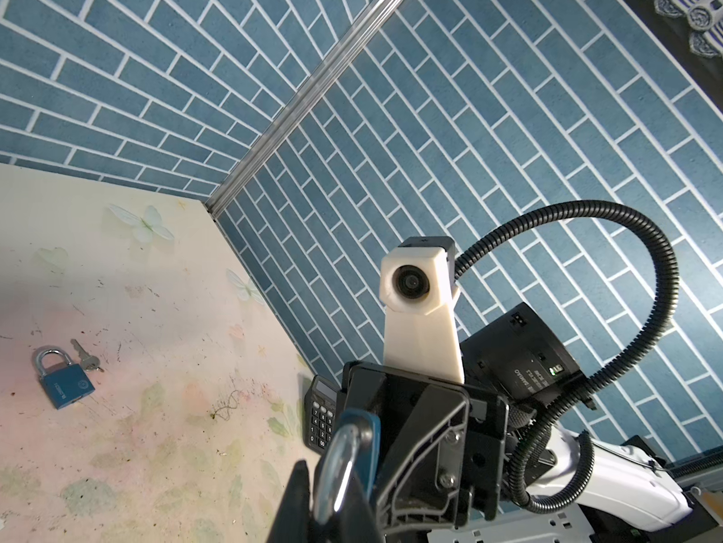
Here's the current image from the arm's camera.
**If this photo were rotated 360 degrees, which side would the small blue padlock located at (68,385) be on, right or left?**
Left.

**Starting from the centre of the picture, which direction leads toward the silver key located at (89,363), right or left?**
Left.

